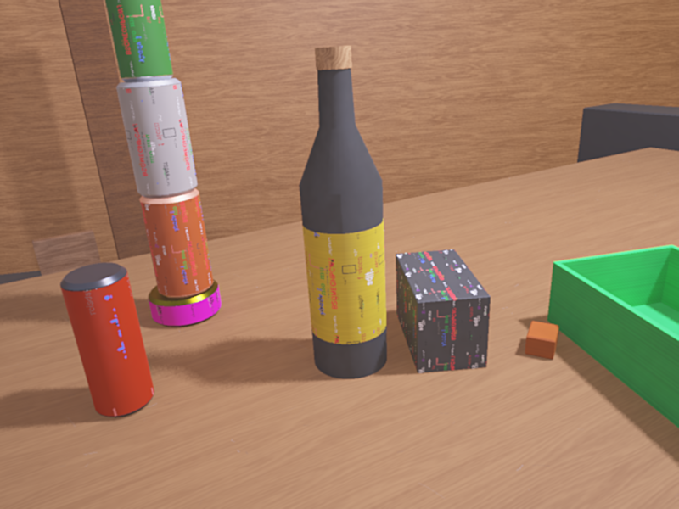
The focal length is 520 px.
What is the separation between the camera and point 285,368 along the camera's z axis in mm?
527

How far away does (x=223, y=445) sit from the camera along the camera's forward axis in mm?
428

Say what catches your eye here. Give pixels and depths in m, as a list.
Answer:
- can (158,137): 0.546 m
- box (441,311): 0.481 m
- block (541,340): 0.511 m

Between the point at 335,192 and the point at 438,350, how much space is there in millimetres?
185

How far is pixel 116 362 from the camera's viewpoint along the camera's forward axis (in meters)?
0.447

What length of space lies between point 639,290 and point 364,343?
337 millimetres

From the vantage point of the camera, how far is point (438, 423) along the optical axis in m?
0.437

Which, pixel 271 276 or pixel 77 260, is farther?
pixel 77 260

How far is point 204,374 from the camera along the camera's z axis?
0.525 meters

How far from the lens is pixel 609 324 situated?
48.2cm

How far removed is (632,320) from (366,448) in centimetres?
25.7

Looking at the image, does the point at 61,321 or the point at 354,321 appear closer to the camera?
the point at 354,321

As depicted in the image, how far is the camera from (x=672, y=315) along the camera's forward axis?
1.887 ft

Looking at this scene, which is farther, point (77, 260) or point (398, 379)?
point (77, 260)

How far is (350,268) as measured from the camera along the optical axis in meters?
0.460

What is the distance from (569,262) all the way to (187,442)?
42.3 centimetres

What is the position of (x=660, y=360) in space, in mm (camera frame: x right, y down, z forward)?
(264, 88, 426)

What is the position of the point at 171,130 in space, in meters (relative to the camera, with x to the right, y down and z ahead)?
(-0.179, -0.133, 0.551)
